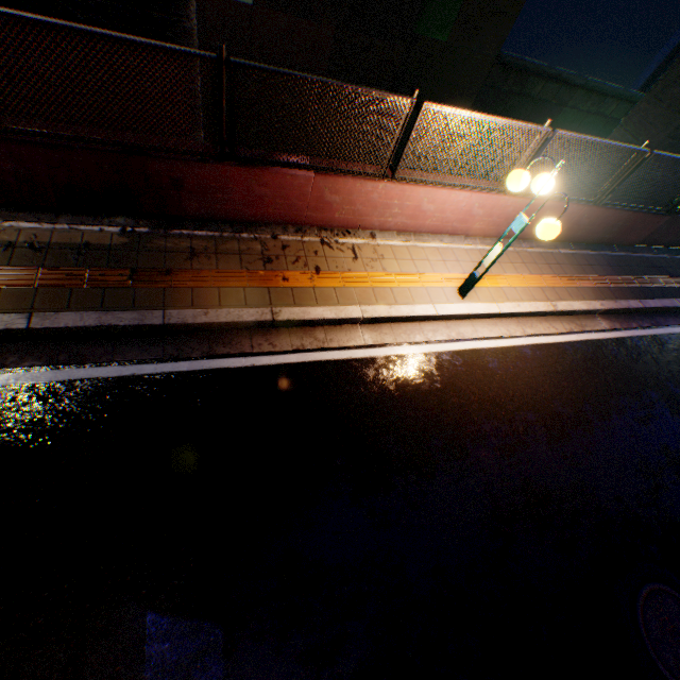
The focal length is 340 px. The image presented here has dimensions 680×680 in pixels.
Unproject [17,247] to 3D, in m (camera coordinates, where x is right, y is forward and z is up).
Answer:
(-4.13, 4.35, 1.19)

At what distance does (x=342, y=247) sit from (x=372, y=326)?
1613 mm

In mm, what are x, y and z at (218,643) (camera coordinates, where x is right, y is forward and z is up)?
(-1079, 3016, -2691)

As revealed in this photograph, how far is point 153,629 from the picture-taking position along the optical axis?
2.96 meters

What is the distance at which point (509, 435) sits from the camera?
5.05 metres

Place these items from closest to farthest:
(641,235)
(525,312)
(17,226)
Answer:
(17,226) < (525,312) < (641,235)

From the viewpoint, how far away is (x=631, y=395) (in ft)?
20.4

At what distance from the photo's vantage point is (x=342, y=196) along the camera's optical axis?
5633 mm

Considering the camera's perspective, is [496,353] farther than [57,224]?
Yes

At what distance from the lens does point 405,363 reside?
5.25 m

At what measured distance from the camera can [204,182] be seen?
16.1 ft

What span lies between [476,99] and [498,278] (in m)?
16.9

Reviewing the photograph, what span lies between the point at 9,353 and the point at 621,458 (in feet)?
27.8

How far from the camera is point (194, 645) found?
2969mm

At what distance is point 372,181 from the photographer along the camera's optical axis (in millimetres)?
5551

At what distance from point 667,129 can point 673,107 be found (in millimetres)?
449

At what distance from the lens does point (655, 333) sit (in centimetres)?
756

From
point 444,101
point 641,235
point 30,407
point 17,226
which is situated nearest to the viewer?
point 30,407

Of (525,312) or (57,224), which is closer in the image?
(57,224)

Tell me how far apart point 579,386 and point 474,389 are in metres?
2.22

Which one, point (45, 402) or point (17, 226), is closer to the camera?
point (45, 402)

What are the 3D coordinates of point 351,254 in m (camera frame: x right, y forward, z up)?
(0.20, 5.98, 1.50)

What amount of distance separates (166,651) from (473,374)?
4942 millimetres
